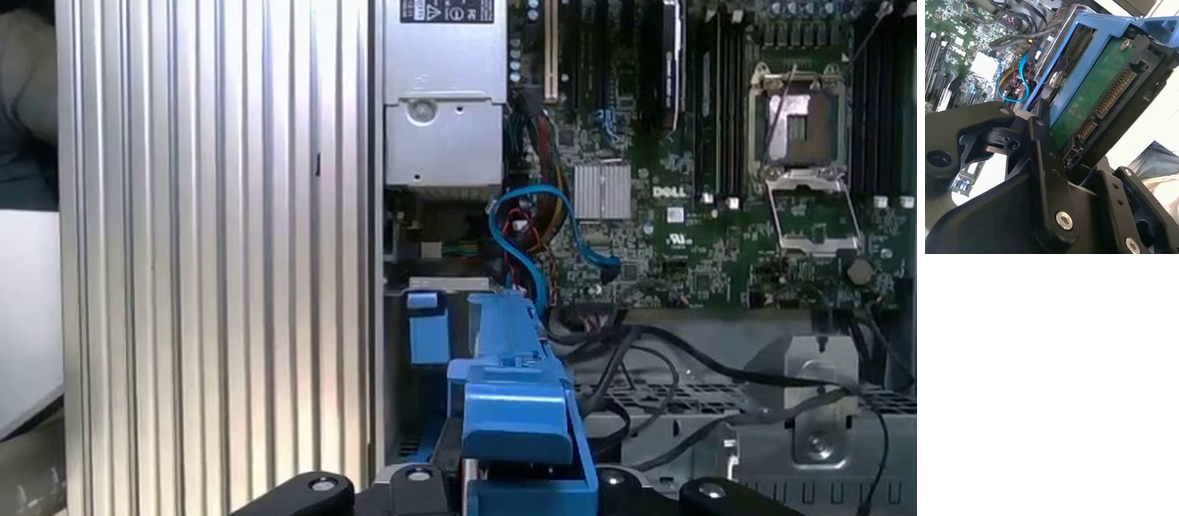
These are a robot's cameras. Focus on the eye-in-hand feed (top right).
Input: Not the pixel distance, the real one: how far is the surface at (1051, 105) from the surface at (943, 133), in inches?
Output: 3
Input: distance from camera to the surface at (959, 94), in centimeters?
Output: 45
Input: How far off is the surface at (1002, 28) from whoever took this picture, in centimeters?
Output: 38
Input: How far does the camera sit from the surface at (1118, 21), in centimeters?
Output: 11
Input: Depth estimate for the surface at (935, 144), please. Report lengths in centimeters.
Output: 7
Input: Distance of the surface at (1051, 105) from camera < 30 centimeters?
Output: Yes
